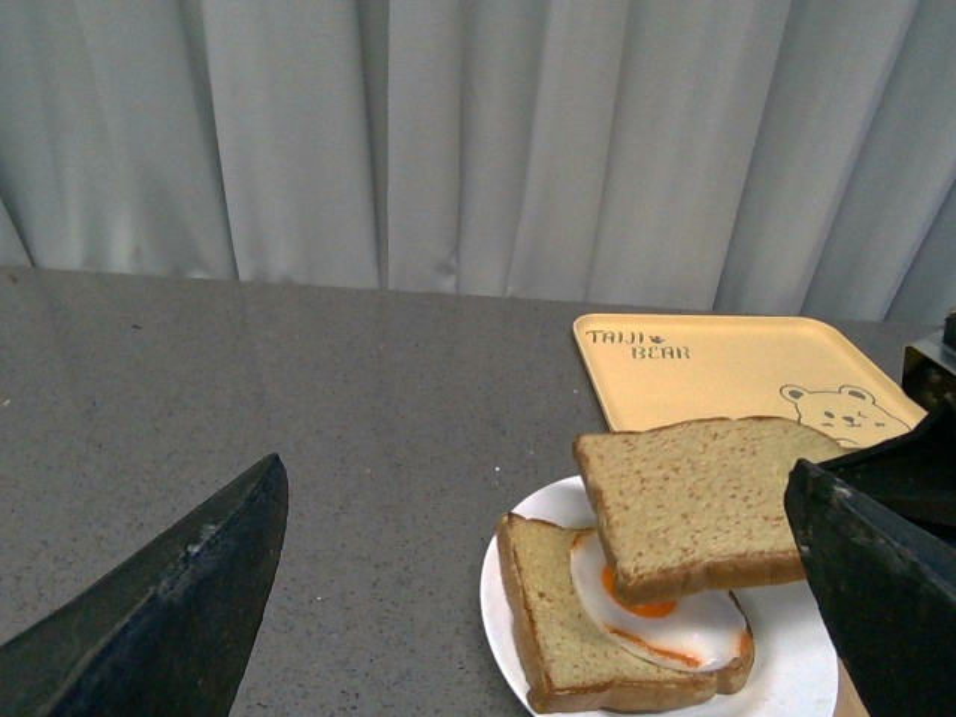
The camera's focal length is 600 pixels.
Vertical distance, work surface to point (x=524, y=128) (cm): 20.1
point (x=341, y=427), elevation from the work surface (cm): 0.0
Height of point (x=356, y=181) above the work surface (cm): 13.8
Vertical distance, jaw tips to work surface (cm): 25.3
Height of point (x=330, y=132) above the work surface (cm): 18.8
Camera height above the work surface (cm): 32.3
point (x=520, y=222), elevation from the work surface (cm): 10.2
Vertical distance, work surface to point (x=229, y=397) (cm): 0.0
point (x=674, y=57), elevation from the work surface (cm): 27.6
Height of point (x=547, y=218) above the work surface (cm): 10.9
